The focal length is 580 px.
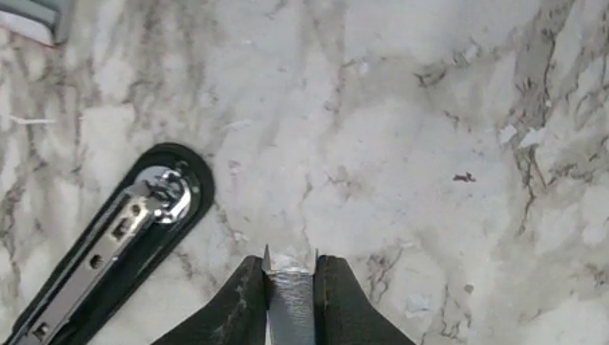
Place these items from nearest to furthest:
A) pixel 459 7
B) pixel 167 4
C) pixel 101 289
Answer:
pixel 459 7
pixel 167 4
pixel 101 289

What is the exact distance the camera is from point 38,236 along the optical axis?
0.31 m

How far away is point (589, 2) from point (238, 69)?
14.9 centimetres

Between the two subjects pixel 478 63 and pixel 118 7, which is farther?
pixel 118 7

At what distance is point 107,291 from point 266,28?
154 mm

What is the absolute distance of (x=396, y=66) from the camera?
250mm

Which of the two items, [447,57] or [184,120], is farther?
[184,120]

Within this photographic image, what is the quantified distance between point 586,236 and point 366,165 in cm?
10.2

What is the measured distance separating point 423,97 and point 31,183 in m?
0.20

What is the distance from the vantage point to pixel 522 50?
0.24 m

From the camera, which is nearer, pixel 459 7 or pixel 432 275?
pixel 459 7

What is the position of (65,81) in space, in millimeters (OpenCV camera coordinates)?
(-116, -44, 288)

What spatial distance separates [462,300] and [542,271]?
39 millimetres

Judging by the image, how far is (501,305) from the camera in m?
0.27

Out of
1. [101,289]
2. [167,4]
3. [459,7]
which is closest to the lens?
[459,7]

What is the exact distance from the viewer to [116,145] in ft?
0.95

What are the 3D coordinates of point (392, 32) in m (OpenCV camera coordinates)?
(0.037, -0.059, 0.247)

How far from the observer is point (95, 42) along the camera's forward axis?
27.9cm

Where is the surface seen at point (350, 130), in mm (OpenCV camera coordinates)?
(21, -18, 262)

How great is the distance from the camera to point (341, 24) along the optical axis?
25.1 centimetres

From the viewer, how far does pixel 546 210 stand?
25.0cm

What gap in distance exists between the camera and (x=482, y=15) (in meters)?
0.24

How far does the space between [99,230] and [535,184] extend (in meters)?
0.20
